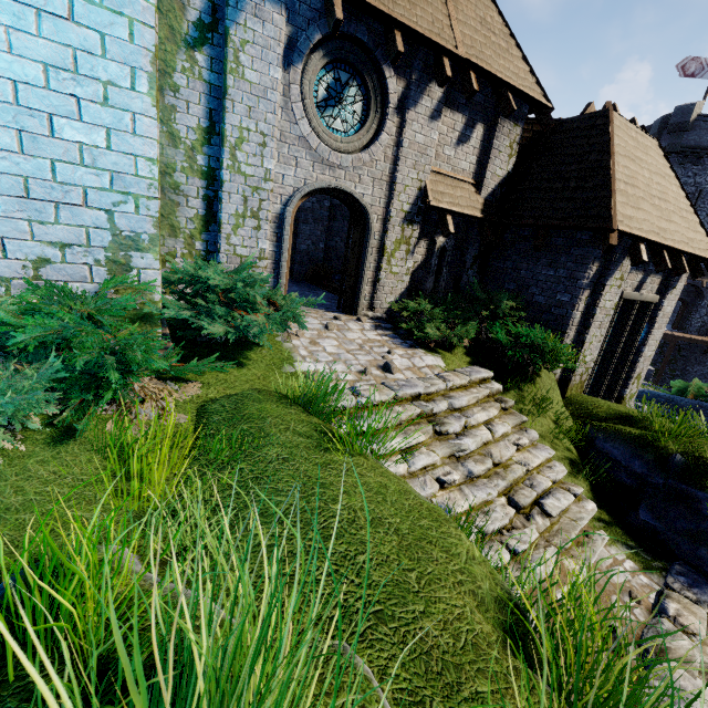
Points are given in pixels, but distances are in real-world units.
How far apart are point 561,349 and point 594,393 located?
14.4 ft

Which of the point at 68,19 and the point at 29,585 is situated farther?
the point at 68,19

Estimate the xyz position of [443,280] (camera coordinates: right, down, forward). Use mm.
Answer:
(2545, -2102, 10117)

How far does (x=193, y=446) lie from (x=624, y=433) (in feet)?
27.2

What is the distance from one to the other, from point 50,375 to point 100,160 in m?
2.19

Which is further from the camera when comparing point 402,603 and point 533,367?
point 533,367

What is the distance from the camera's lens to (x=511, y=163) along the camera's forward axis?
9820 millimetres

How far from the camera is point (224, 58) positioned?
595 cm

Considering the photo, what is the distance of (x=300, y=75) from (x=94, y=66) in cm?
446

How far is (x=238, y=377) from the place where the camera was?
4.99 m

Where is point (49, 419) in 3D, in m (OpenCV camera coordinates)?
(-2.62, 0.57, 3.05)

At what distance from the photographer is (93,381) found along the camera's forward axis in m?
3.27

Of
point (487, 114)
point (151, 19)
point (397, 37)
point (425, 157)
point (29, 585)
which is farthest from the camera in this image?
point (487, 114)

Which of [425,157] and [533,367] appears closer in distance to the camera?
[533,367]

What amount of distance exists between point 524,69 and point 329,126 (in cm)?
587

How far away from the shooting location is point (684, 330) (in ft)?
106

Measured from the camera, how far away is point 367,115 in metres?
7.73

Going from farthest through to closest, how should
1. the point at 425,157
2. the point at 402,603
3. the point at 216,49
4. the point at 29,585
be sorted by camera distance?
the point at 425,157 > the point at 216,49 > the point at 402,603 > the point at 29,585

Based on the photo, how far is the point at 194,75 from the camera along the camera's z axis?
5969 millimetres

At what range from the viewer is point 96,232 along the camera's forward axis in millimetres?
3680

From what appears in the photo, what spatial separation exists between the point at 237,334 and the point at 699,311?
4128 centimetres

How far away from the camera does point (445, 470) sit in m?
5.23

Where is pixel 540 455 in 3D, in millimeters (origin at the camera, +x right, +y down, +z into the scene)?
(3421, 1857, 6496)
